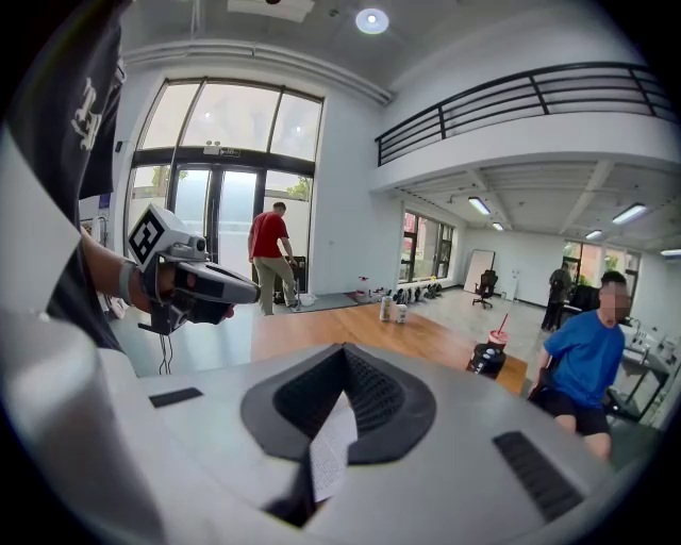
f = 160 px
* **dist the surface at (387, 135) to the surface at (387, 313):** 384 centimetres
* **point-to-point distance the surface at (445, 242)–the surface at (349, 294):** 431 centimetres
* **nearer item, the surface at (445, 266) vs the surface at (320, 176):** the surface at (320, 176)
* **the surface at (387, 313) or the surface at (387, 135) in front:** the surface at (387, 313)
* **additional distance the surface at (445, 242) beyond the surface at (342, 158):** 237 centimetres
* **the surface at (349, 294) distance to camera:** 327 centimetres
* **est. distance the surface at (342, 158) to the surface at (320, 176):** 63 centimetres
